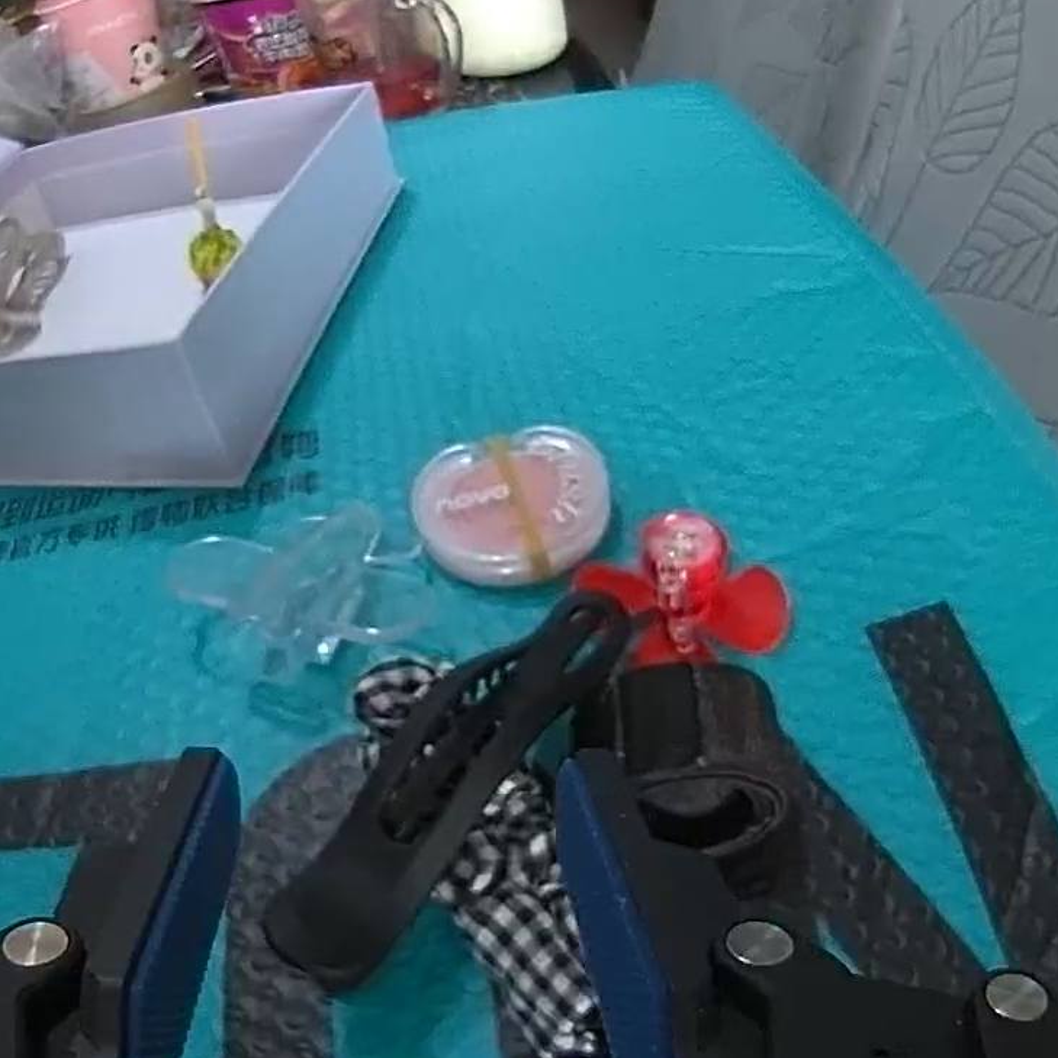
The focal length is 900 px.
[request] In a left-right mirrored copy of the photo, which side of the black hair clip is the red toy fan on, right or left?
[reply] left
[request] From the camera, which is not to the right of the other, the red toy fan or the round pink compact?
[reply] the round pink compact
